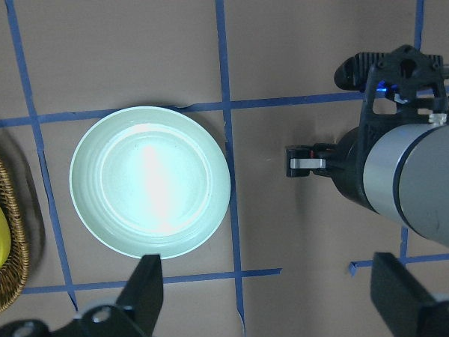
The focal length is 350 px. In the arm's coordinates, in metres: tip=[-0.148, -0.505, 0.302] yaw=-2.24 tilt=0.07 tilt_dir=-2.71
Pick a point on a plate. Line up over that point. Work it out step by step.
Plate: at (149, 176)
Spot straight below the gripper: (241, 153)
Gap right in the picture ≈ -0.118 m
Gap up in the picture ≈ -0.025 m
Picture right, in the arm's axes = (cos(yaw), sin(yaw)) = (cos(-2.24), sin(-2.24)) = (-0.620, -0.784)
Picture up, in the arm's axes = (-sin(yaw), cos(yaw)) = (0.784, -0.620)
Move = gap right × picture right + gap up × picture up = -0.118 × (-0.620, -0.784) + (-0.025) × (0.784, -0.620) = (0.054, 0.108) m
New position = tip + move = (-0.148, -0.505) + (0.054, 0.108) = (-0.094, -0.397) m
Length of the move = √(0.054² + 0.108²) = 0.121 m
Lined up already (within 0.02 m)? 0.121 ≥ 0.02, so no
